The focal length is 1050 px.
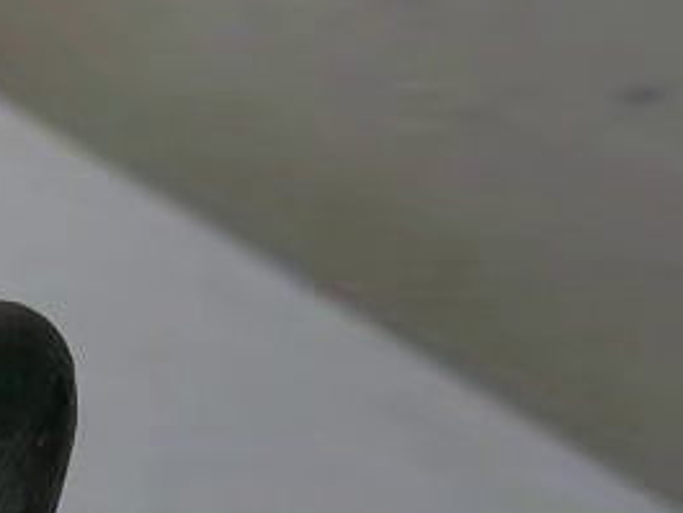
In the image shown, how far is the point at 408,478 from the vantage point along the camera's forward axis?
0.331 meters

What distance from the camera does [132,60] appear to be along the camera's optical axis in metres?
0.808

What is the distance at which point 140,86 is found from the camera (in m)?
0.806

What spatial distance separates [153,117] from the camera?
80.3 cm

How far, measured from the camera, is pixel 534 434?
380 millimetres

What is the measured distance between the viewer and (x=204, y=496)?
0.978 feet

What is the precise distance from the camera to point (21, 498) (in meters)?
0.086

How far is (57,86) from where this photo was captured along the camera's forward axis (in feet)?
2.788

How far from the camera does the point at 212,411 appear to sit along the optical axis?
349 millimetres

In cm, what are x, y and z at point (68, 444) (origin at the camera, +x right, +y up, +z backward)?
(-2.6, -1.8, -10.0)

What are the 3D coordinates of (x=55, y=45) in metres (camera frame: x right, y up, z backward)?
(-0.233, 0.172, -0.849)

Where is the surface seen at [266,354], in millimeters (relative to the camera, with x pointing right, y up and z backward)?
(-29, -38, -401)
